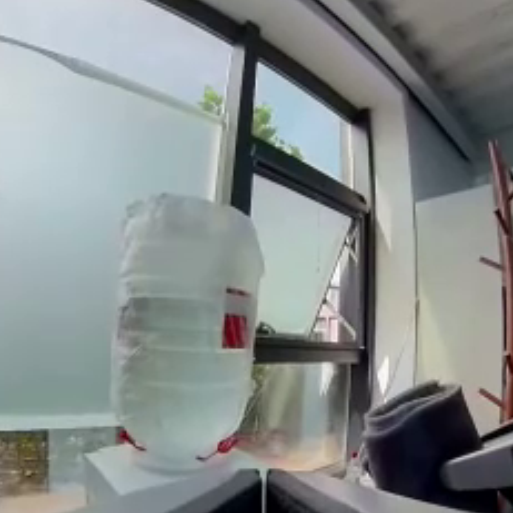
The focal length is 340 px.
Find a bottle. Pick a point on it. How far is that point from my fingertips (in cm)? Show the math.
Where the fingertips would meet: at (279, 458), depth ≈ 11.0 cm
Bottle: at (187, 332), depth ≈ 51.6 cm
Ahead = object depth - fingertip depth = 51.6 - 11.0 = 40.6 cm
Right of the fingertips ≈ -11.6 cm
Down from the fingertips ≈ -1.0 cm
Total distance = √(ahead² + right² + down²) = √(40.6² + (-11.6)² + (-1.0)²) = 42.2 cm
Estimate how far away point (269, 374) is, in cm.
162.4
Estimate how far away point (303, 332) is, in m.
1.623
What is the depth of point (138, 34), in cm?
110.7
